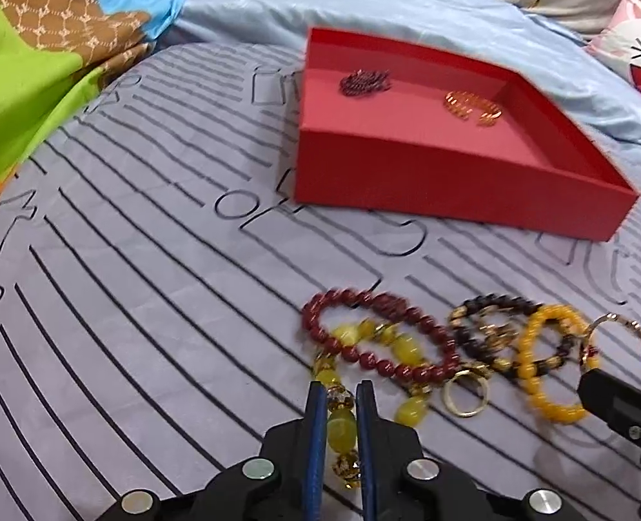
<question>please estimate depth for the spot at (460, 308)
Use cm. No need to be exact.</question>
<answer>Around 18 centimetres</answer>
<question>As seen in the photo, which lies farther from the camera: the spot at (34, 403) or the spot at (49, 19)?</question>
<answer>The spot at (49, 19)</answer>
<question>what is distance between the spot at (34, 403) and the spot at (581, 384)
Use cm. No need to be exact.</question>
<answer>Around 23 centimetres</answer>
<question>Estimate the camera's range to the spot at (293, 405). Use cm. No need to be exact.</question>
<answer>Around 15 centimetres</answer>
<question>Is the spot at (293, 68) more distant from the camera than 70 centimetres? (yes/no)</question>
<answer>No</answer>
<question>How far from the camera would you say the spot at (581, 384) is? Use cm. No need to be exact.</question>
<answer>Around 13 centimetres</answer>
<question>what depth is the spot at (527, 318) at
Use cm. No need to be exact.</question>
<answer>Around 19 centimetres</answer>
